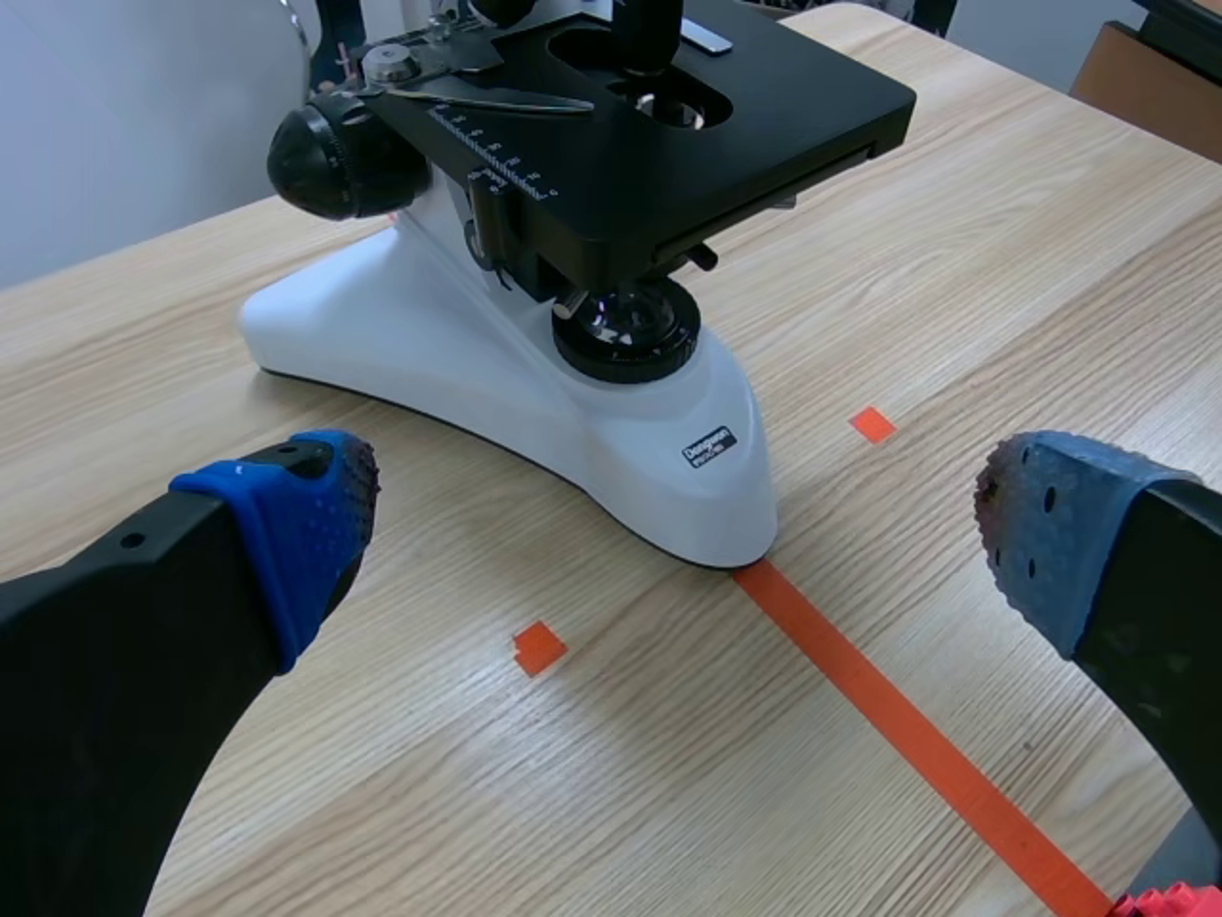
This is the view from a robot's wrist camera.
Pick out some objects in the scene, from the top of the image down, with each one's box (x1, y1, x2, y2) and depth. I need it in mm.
- black and white microscope: [241, 0, 915, 567]; 217 mm
- brown cardboard box: [1071, 23, 1222, 162]; 785 mm
- orange tape: [850, 407, 897, 445]; 404 mm
- orange tape: [735, 562, 1113, 917]; 271 mm
- orange tape: [514, 621, 567, 676]; 322 mm

